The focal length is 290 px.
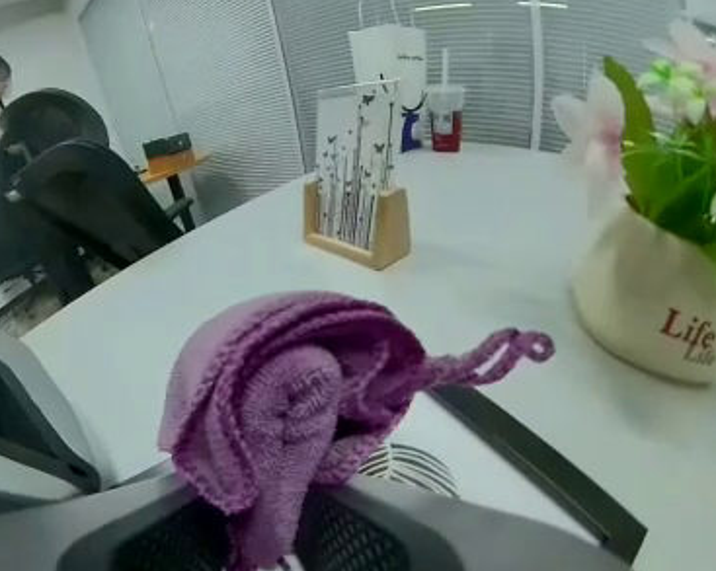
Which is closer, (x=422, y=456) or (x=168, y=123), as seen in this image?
(x=422, y=456)

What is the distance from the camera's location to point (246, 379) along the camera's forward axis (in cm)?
6.5

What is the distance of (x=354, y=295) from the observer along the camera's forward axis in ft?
0.740

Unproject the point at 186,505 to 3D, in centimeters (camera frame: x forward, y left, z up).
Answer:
(5.4, 4.1, -5.7)

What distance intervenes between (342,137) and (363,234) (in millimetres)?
88

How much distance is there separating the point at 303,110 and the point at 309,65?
236 mm

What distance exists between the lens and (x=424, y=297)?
0.221m

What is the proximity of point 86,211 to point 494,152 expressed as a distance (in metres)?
0.840

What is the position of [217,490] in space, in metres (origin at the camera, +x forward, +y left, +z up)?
(0.059, 0.034, -0.054)

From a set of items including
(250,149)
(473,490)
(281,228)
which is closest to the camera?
(473,490)

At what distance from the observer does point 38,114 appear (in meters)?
0.274

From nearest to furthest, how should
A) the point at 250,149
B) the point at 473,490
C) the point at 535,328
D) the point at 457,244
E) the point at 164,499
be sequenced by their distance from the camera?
1. the point at 164,499
2. the point at 473,490
3. the point at 535,328
4. the point at 457,244
5. the point at 250,149

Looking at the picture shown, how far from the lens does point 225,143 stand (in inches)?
70.58

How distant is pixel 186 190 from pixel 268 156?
3.165ft

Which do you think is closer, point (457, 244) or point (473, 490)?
point (473, 490)

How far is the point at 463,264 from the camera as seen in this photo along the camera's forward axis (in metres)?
0.259

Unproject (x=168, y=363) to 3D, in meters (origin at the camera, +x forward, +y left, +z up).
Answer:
(0.164, 0.125, -0.051)

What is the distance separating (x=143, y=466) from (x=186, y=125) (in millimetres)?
2439

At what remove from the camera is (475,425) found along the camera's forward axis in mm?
122

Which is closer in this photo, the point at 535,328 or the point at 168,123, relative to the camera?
the point at 535,328

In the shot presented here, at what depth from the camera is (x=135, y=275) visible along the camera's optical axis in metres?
0.280

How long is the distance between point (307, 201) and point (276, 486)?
0.879 feet

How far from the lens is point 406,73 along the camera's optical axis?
0.640 meters
